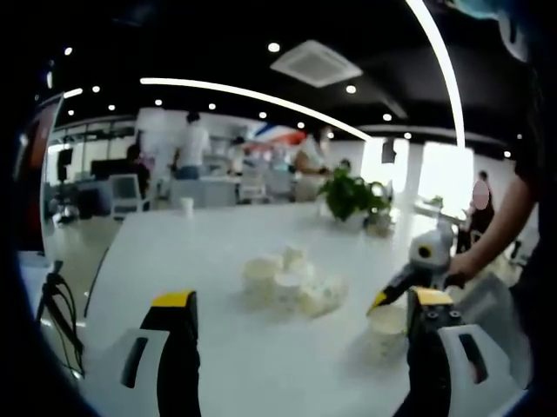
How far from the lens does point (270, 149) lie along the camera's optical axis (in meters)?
5.321

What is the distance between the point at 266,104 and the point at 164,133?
3.101 metres

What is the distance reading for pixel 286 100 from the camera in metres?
4.100

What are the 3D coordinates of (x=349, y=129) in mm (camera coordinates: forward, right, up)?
(5093, 1607, 2556)

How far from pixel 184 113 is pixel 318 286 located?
17.229ft

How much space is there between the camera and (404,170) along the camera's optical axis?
4.820 meters

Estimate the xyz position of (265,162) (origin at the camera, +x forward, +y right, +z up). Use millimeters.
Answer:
(5313, -939, 1479)

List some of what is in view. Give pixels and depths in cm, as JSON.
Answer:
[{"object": "white table", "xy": [218, 253], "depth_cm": 53.9}, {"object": "potted plant", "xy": [348, 193], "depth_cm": 82.6}, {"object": "lone cup", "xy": [187, 205], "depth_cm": 82.8}]

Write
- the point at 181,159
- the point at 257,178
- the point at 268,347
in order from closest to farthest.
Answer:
the point at 268,347, the point at 181,159, the point at 257,178

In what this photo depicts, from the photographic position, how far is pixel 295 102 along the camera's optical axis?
4.233m

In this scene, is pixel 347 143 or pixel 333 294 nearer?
pixel 333 294

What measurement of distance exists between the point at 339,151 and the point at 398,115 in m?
2.638

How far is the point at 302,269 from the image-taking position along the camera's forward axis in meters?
0.401

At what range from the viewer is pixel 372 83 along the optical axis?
8.504 ft

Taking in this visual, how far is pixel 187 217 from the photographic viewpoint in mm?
814

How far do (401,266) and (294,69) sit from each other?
2624 mm

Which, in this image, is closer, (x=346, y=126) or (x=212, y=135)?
(x=212, y=135)

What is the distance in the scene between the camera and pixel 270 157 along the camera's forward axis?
5.284 m
